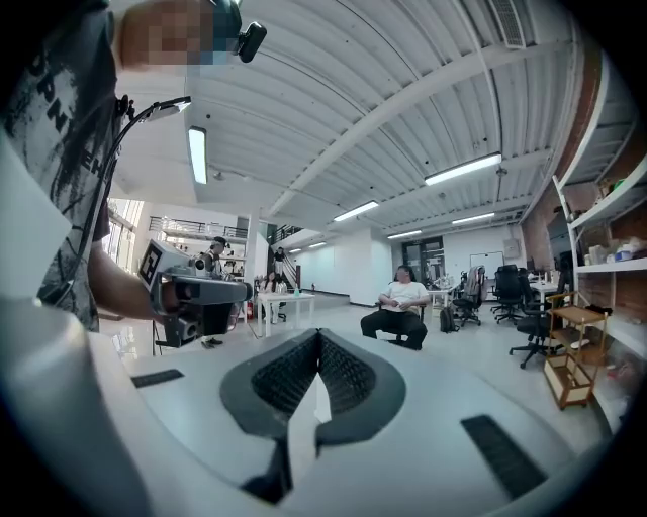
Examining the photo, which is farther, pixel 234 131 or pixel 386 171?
pixel 386 171

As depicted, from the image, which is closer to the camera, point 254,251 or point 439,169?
point 439,169

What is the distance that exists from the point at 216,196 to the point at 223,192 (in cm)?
28.7

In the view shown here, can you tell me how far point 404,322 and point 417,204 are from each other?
10.569 feet

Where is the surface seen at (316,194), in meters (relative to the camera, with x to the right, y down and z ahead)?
(-0.118, -1.393, 3.311)

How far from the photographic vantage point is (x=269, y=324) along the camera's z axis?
6.582ft

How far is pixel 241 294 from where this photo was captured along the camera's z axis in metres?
0.180

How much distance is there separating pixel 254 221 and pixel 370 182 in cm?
296.6

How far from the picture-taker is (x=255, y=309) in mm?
3484

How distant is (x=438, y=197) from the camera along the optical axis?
301.2cm

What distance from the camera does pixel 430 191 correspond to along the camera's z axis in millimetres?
2583

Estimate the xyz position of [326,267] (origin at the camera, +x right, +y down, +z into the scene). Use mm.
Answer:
(171, 510, 6707)

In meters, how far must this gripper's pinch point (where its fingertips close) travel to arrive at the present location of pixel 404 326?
1.882

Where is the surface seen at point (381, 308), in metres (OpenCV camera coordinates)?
(0.846, 0.754, 2.020)

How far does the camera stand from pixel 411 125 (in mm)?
1400

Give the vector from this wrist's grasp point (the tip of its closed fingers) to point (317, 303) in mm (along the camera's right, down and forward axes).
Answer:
(-135, 1563, 4884)

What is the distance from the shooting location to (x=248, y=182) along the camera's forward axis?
2730mm

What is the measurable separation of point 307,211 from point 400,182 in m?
2.543

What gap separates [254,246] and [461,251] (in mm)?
6744

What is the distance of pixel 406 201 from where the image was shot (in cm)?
305.8

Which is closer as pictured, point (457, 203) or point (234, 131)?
point (234, 131)

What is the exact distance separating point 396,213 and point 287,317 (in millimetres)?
4194

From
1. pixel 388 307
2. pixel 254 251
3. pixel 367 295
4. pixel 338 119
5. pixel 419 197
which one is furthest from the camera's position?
pixel 367 295

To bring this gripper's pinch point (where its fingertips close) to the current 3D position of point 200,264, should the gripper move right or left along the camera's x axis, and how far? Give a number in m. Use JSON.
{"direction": "left", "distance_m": 0.202}

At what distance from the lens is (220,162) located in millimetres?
2067

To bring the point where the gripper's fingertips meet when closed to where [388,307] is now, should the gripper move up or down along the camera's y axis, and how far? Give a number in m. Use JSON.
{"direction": "down", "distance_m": 0.656}

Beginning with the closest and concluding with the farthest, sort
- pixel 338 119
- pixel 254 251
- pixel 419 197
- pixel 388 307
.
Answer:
pixel 338 119
pixel 388 307
pixel 419 197
pixel 254 251
